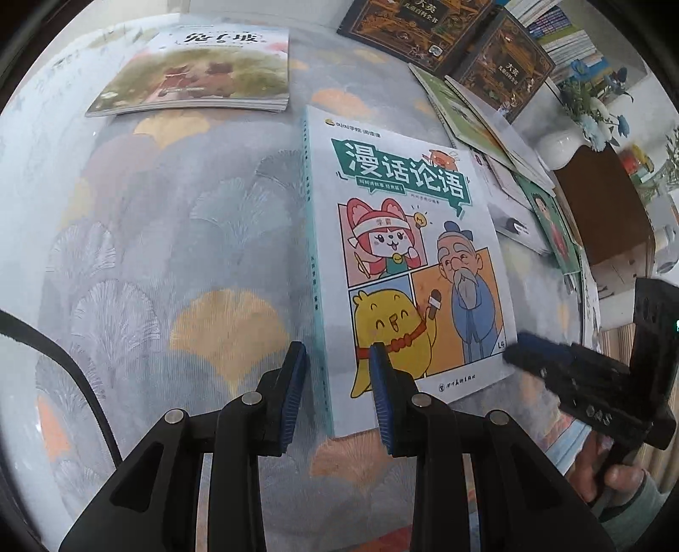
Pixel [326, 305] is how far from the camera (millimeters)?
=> 130
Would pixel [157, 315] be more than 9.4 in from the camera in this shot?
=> No.
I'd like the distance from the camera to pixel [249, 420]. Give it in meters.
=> 0.067
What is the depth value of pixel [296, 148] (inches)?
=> 6.2
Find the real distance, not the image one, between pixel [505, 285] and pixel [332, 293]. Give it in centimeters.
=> 15.2
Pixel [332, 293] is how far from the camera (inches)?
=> 5.3
